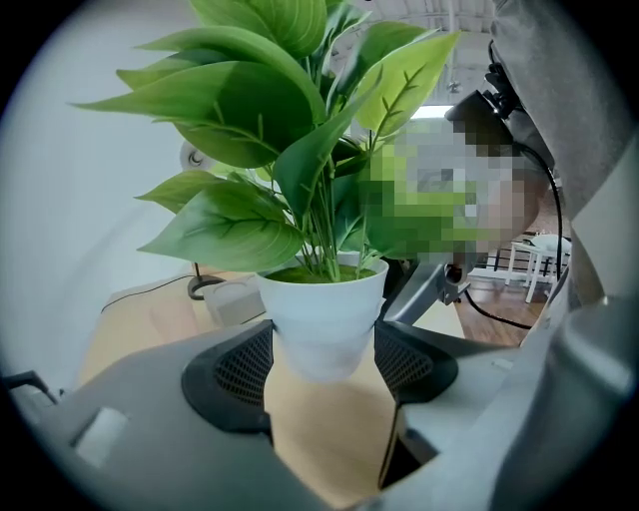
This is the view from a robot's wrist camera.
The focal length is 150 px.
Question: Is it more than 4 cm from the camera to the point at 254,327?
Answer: yes

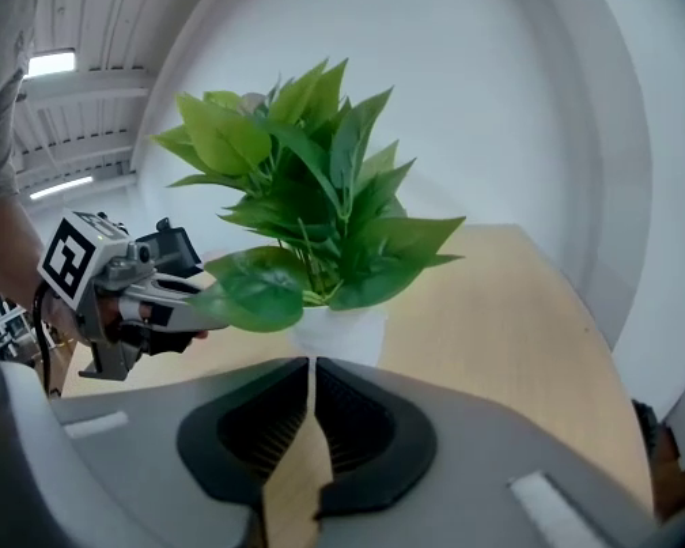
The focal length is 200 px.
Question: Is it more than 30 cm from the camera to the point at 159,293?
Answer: no

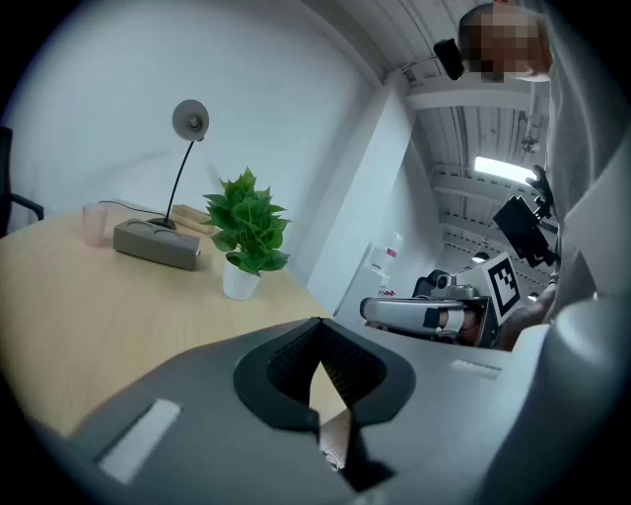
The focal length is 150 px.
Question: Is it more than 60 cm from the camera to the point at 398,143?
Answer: yes

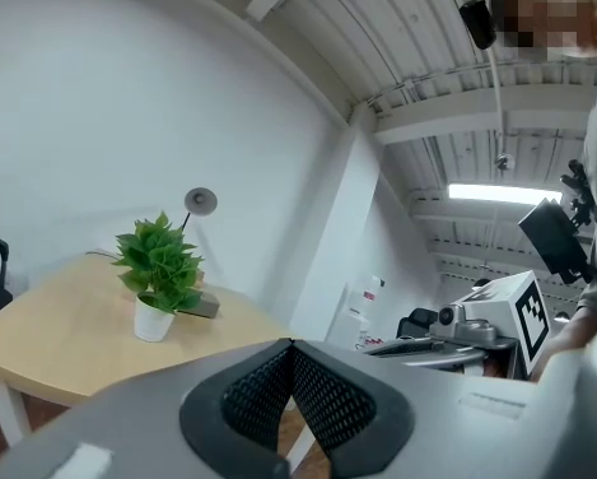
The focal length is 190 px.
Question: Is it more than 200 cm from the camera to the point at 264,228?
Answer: no

